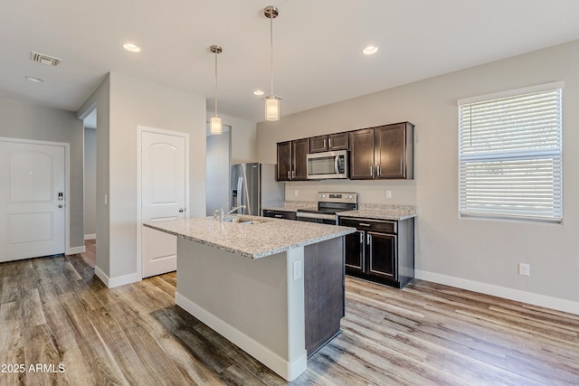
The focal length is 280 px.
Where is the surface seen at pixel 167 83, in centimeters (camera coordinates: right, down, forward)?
(-167, -150, 379)

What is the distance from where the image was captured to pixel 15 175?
4637mm

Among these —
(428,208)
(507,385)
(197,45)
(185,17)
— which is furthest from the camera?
(428,208)

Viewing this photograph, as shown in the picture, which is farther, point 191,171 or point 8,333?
point 191,171

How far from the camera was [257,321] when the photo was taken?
2.02m

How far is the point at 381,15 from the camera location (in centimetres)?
231

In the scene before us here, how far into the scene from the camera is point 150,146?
3764 millimetres

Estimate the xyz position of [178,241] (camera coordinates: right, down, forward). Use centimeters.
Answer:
(-117, 52, 293)

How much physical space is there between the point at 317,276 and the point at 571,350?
2.03m

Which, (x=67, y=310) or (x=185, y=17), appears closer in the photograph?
(x=185, y=17)

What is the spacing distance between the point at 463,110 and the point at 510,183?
3.31 ft

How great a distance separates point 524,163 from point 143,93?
4665 mm

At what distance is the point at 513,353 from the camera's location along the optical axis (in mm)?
2068

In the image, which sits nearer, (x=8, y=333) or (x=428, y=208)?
(x=8, y=333)

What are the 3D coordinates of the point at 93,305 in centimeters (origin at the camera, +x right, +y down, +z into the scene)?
(-208, 119, 293)

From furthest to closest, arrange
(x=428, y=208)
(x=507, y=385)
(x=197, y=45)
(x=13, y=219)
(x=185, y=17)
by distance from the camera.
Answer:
(x=13, y=219) → (x=428, y=208) → (x=197, y=45) → (x=185, y=17) → (x=507, y=385)

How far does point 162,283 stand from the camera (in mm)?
3598

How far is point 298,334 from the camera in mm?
1865

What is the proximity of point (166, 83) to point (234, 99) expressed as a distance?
106 centimetres

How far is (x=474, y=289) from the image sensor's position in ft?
10.8

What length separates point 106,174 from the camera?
3.54 m

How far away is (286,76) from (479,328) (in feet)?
11.1

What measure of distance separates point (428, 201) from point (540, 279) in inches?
53.6
